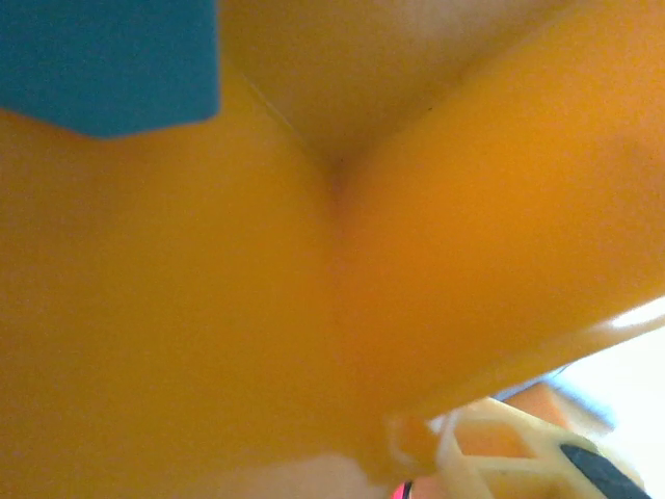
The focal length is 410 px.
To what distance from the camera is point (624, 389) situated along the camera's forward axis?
11.9 cm

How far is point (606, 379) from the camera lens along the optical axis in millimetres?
116

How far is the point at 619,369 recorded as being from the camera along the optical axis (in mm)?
112

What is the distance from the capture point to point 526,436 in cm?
6.3
